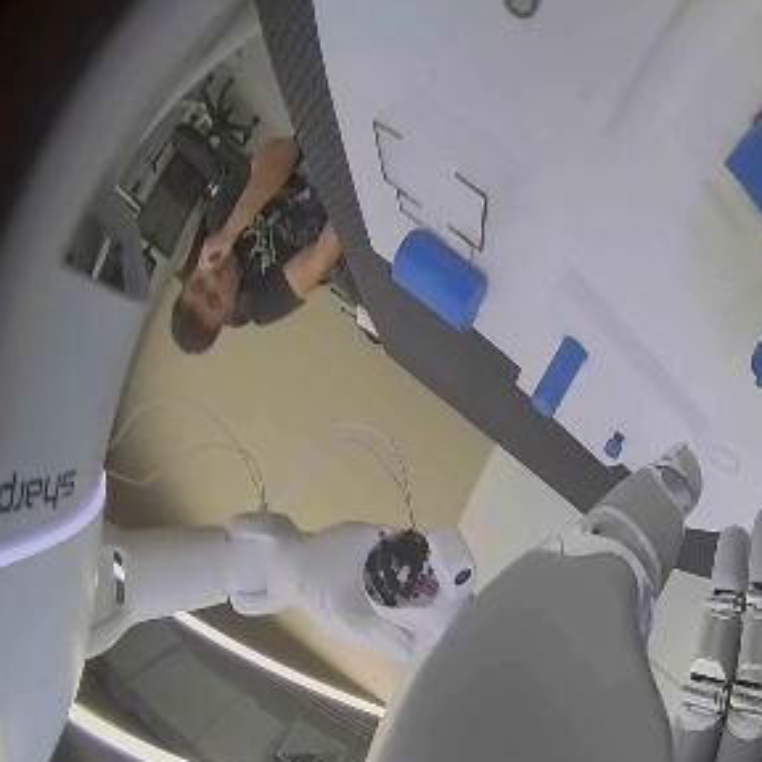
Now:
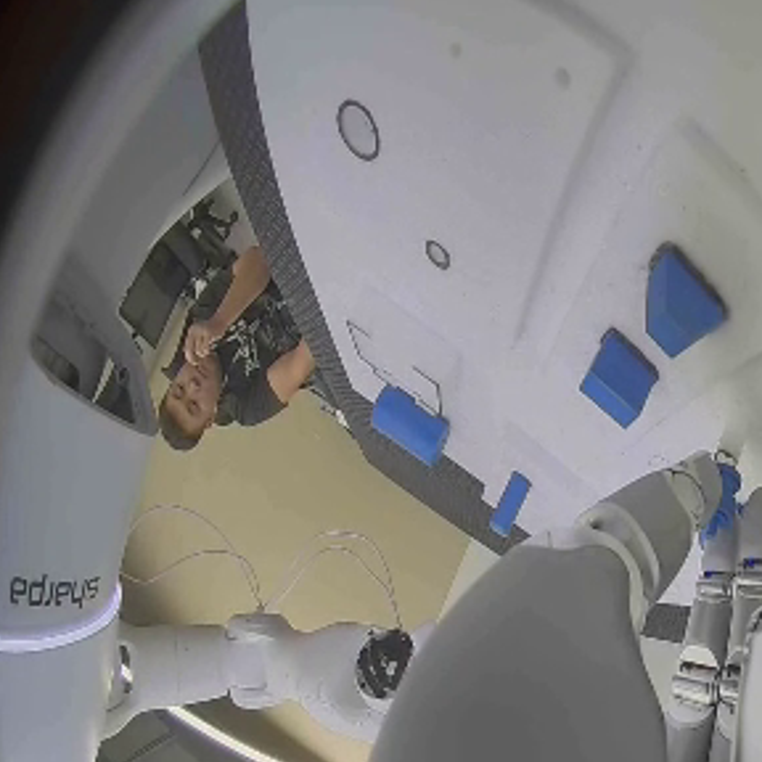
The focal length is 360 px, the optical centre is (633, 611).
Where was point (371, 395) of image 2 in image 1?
[392, 251]
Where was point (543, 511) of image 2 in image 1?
[599, 395]
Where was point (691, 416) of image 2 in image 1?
out of view
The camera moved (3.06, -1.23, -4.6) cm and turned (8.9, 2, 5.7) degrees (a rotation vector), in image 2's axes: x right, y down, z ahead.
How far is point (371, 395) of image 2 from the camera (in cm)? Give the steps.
Match in image 1: (392, 251)
Lens distortion: too large to triangulate
Depth by eye ≈ 27.0 cm
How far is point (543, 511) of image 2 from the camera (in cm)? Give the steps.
Match in image 1: (599, 395)
Lens distortion: too large to triangulate
Depth by eye ≈ 29.1 cm
